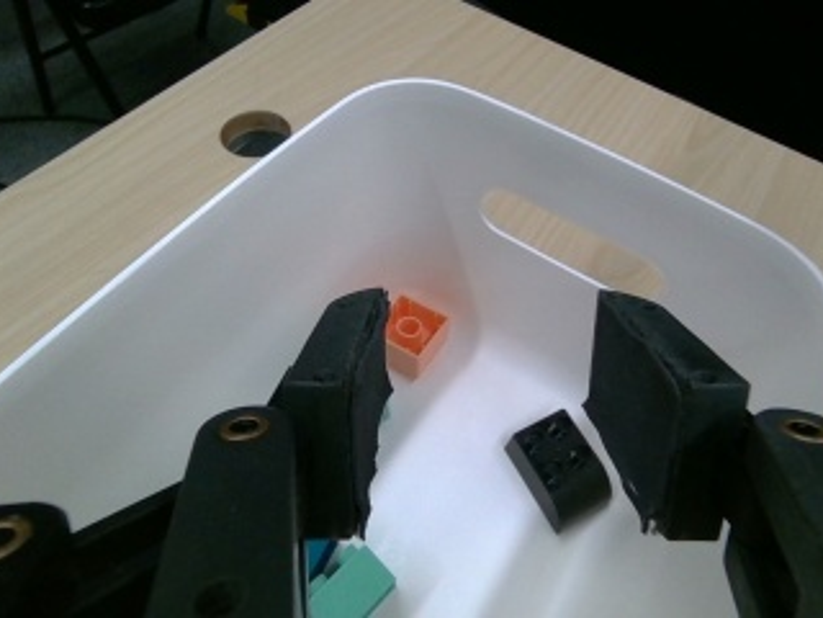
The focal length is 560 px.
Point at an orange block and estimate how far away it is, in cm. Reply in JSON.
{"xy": [415, 328], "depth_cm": 29.3}
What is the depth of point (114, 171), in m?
0.367
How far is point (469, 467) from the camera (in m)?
0.277
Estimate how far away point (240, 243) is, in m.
0.188
